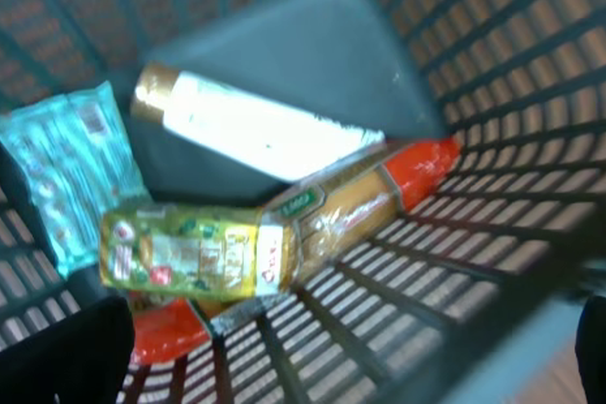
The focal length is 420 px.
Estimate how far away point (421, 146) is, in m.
0.363
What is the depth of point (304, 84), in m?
0.399
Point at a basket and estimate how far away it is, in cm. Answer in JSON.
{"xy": [572, 39], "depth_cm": 26.7}
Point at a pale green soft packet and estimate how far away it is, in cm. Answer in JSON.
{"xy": [63, 137], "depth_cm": 31.0}
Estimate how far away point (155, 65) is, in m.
0.326
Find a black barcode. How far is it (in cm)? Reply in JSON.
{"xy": [91, 117], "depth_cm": 31.9}
